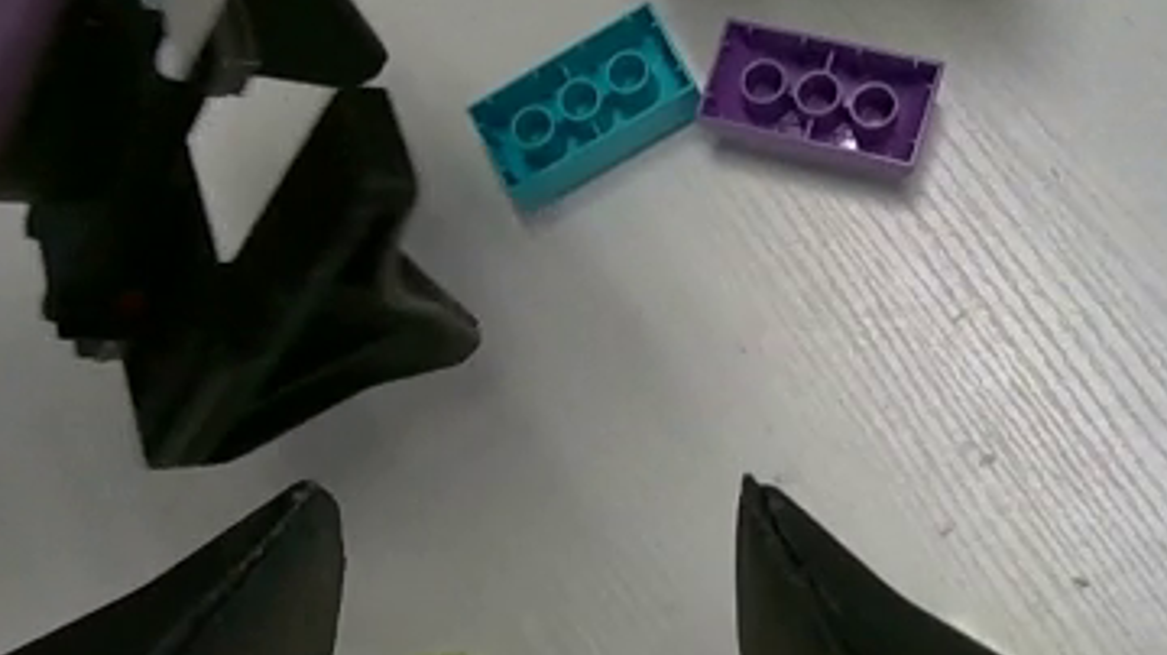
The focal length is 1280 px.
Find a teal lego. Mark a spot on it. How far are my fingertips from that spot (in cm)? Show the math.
Where the fingertips would meet: at (537, 514), depth ≈ 14.9 cm
Teal lego: at (585, 102), depth ≈ 38.5 cm
Forward = object depth - fingertip depth = 38.5 - 14.9 = 23.6 cm
Right of the fingertips ≈ 0.4 cm
Down from the fingertips ≈ -9.8 cm
Total distance = √(forward² + right² + down²) = √(23.6² + 0.4² + (-9.8)²) = 25.6 cm
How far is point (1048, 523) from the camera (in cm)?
34.4
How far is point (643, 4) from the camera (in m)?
0.40
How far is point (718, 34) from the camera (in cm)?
39.1
